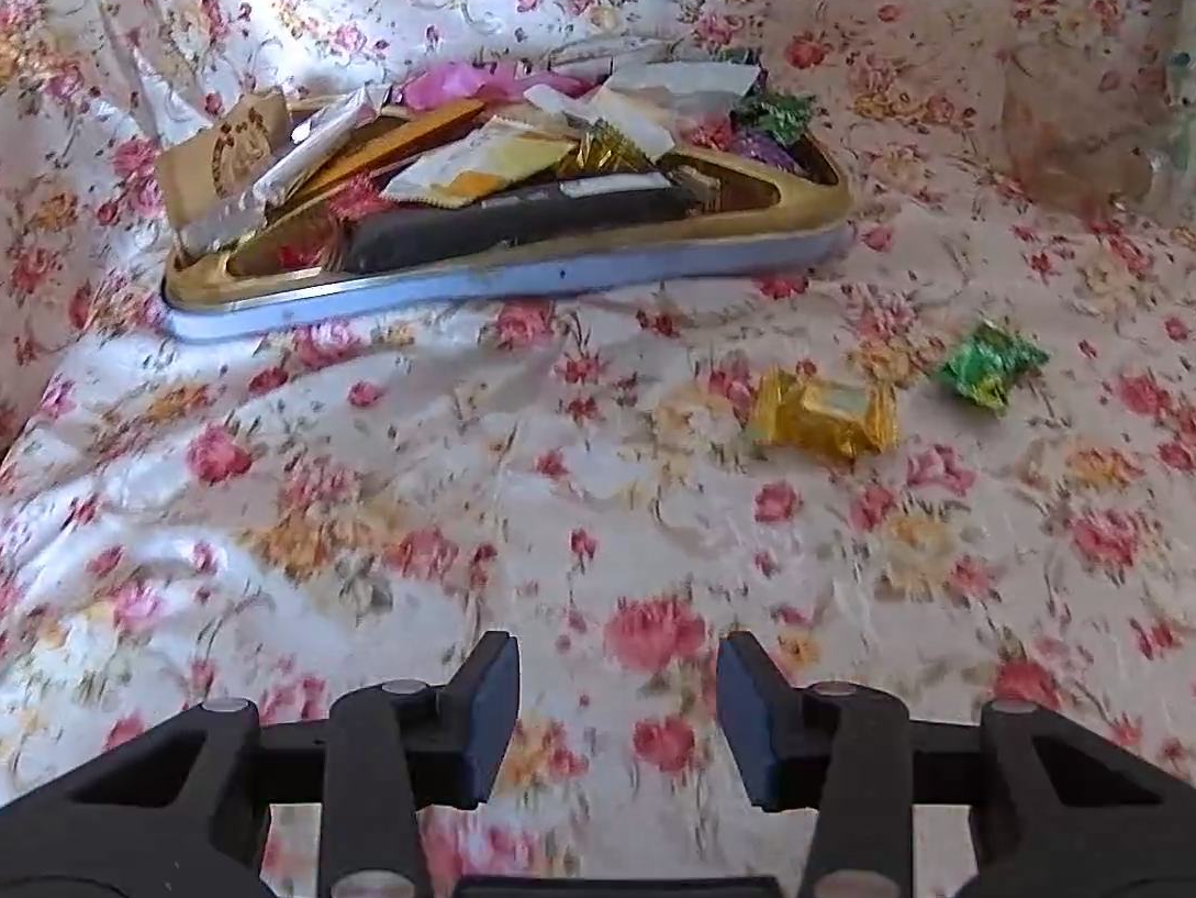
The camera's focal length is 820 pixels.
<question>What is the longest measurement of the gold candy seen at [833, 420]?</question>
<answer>approx. 49 mm</answer>
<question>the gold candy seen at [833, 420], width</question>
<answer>approx. 25 mm</answer>
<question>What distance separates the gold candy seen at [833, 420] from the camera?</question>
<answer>approx. 262 mm</answer>
